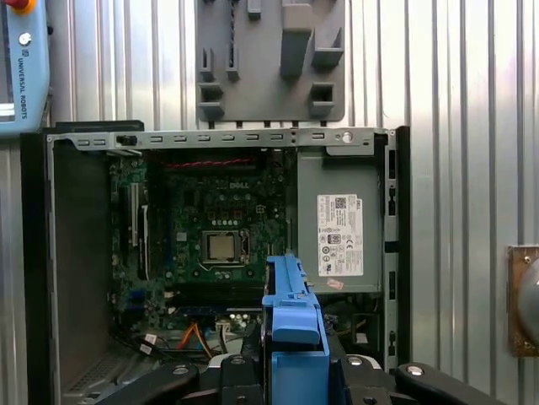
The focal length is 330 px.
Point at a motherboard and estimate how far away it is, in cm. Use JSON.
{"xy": [199, 224], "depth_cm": 46.0}
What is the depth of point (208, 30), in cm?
46.3
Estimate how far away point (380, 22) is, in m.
0.466
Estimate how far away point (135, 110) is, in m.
0.475
